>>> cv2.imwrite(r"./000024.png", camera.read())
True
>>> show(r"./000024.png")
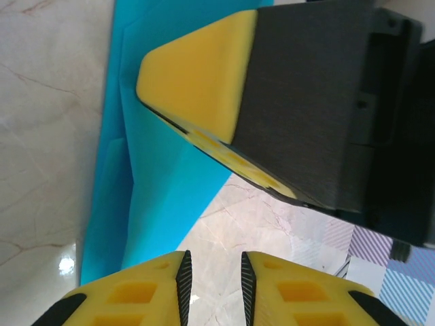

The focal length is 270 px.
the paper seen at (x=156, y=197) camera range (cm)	11.8
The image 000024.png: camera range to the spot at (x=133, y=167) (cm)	10.5
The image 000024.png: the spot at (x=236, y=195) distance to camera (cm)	17.1
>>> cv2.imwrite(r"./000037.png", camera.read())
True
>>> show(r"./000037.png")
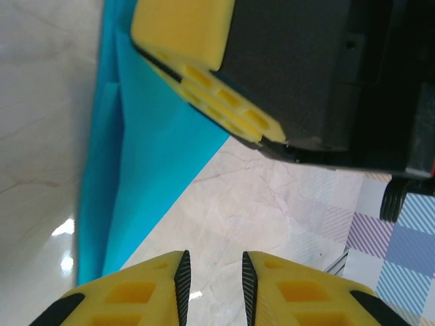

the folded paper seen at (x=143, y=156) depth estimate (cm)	11.6
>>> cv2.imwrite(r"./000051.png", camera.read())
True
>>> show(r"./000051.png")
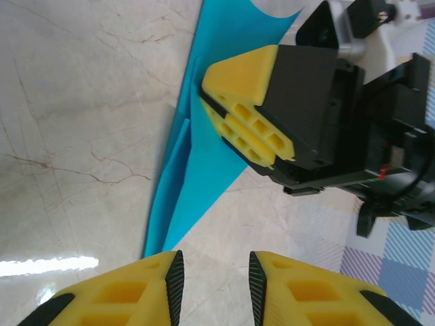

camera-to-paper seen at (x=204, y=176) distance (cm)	17.6
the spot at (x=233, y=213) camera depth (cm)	21.3
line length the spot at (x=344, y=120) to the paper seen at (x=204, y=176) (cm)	8.9
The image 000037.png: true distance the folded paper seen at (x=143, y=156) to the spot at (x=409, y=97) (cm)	9.6
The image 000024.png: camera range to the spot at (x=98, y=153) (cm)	9.2
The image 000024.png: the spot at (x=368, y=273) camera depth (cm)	62.0
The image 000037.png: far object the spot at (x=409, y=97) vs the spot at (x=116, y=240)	spot at (x=116, y=240)
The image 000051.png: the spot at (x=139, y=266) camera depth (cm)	7.6
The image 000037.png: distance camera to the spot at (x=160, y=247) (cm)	13.9
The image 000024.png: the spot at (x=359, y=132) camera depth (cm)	7.8
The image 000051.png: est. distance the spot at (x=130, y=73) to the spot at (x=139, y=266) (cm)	8.7
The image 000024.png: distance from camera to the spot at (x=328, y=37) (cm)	6.9
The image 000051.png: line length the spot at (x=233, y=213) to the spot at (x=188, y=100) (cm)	10.1
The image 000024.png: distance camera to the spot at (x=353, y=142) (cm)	7.8
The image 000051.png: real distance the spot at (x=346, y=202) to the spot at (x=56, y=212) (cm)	58.5
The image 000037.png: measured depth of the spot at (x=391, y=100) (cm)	7.5
